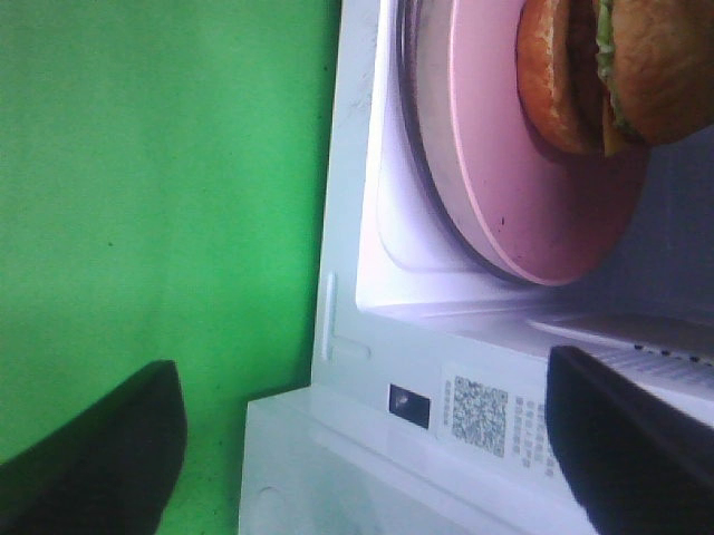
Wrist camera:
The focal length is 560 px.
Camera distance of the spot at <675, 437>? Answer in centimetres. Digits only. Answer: 8.2
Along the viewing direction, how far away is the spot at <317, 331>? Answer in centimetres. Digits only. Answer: 26.5
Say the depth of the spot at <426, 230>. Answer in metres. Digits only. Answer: 0.273
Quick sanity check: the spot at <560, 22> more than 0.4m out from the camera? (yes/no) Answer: no
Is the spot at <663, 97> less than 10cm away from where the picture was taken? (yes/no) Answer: no
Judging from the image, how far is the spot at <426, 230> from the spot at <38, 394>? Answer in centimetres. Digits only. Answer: 17.6
